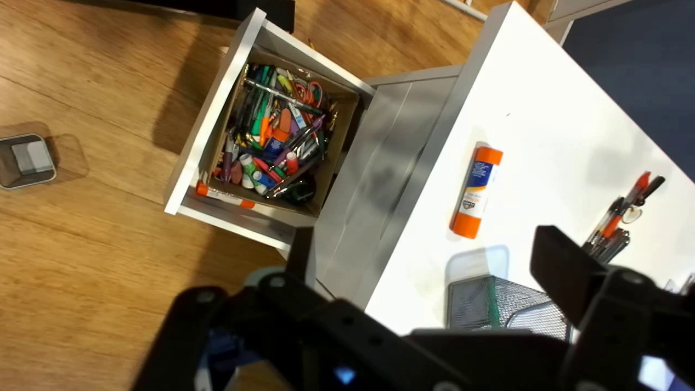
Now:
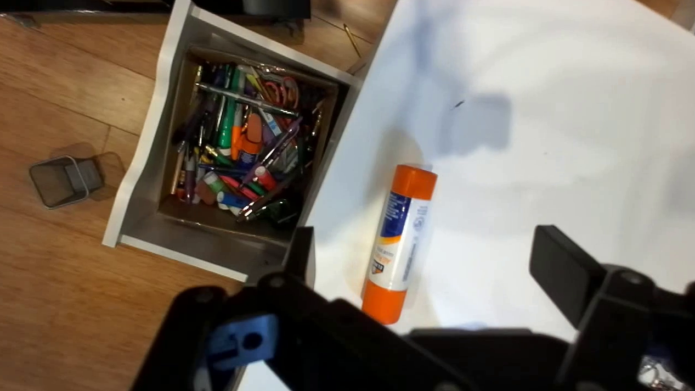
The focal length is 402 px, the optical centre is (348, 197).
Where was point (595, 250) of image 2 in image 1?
[554, 204]
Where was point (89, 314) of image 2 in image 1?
[24, 308]
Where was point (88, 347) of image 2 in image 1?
[18, 346]
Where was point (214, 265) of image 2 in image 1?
[260, 231]
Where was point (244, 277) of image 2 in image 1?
[281, 244]
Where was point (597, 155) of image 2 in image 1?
[559, 149]
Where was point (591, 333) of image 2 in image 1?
on the gripper
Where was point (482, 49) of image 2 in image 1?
[517, 85]
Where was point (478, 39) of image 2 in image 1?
[516, 80]
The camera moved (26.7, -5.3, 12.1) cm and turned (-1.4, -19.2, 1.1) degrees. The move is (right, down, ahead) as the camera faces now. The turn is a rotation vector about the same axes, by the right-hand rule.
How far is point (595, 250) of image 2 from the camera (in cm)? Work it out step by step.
Same point in image 1: (554, 204)
Lens distortion: small
With the camera's turn undone = (554, 204) rotated by (1.4, 19.2, -1.1) degrees = (769, 188)
Disparity in x = 769 - 595 = 174 px
Pixels from centre = 769 - 348 = 421 px
Depth = (focal length × move right - pixels from centre × move ahead) / disparity = (402 × 26.7 - 421 × 12.1) / 174 = (10733.4 - 5094.1) / 174 = 5639.3 / 174 = 32.4 cm
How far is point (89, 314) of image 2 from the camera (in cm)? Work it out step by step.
Same point in image 1: (24, 308)
Lens distortion: small
With the camera's turn undone = (24, 308) rotated by (1.4, 19.2, -1.1) degrees = (207, 283)
Disparity in x = 207 - 89 = 118 px
Pixels from centre = 207 - 348 = -141 px
Depth = (focal length × move right - pixels from centre × move ahead) / disparity = (402 × 26.7 - (-141) × 12.1) / 118 = (10733.4 - (-1706.1)) / 118 = 12439.5 / 118 = 105.4 cm
